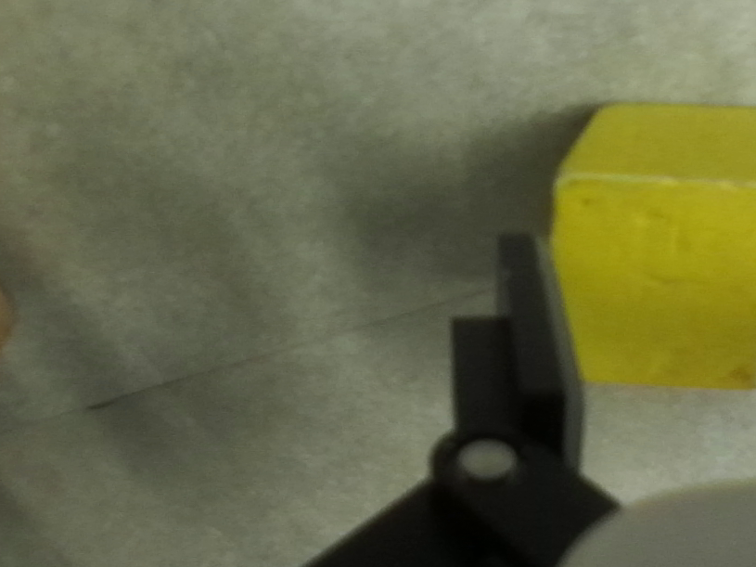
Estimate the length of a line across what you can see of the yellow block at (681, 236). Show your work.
Actual size ≈ 4.6 cm
Opposite edges: (672, 386), (689, 105)
Apparent size = √((689 - 672)² + (386 - 105)²) = 282 px
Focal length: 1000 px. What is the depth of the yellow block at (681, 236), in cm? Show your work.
Depth = focal length · actual size / apparent size = 1000 · 4.6 / 282 = 16.3 cm
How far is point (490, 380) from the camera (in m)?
0.12
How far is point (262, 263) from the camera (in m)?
0.19
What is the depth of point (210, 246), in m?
0.19
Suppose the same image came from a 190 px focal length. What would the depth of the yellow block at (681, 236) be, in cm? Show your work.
Depth = focal length · actual size / apparent size = 190 · 4.6 / 282 = 3.1 cm
